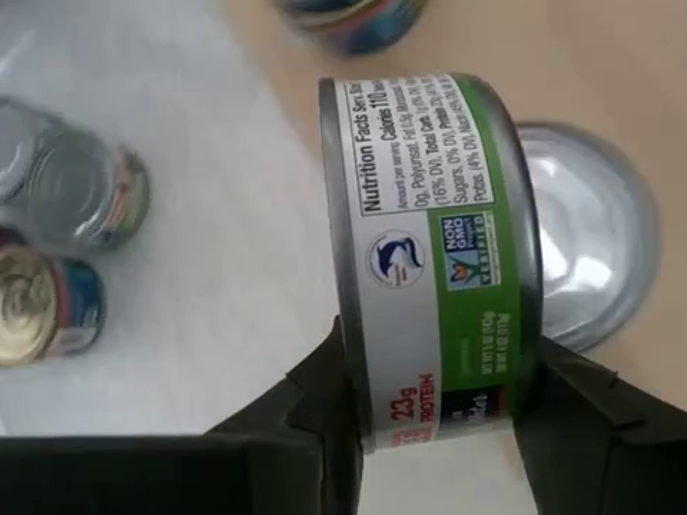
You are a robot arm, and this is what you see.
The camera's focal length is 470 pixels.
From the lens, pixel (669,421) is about 5.7cm away.
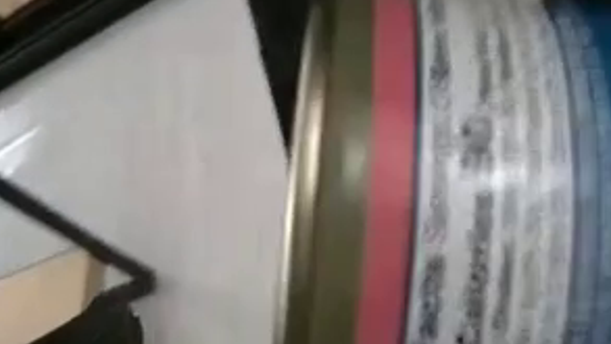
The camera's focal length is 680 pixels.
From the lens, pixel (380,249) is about 6.7cm away.
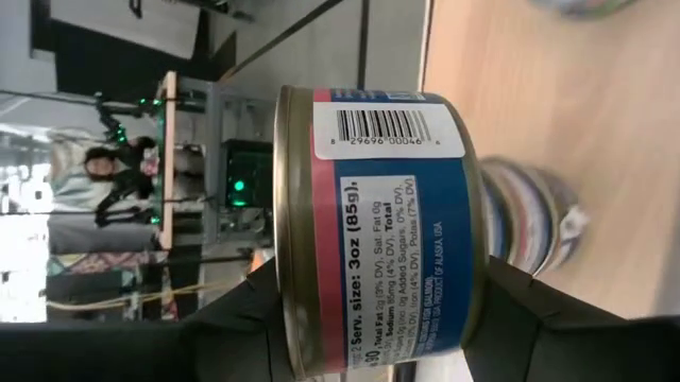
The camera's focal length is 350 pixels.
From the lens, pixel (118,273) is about 243.1cm away.
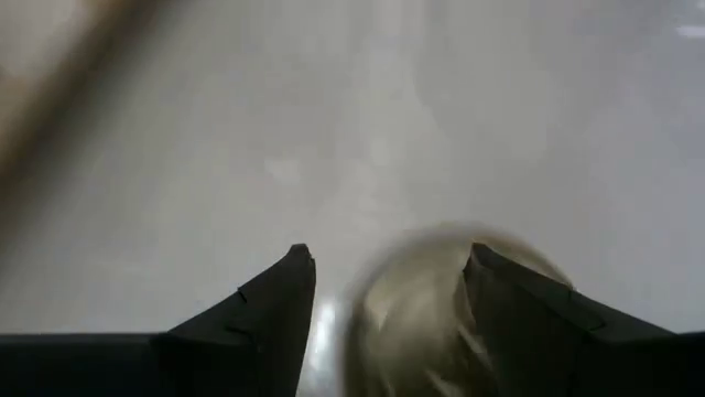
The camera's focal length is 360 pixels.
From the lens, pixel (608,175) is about 18.7cm away.
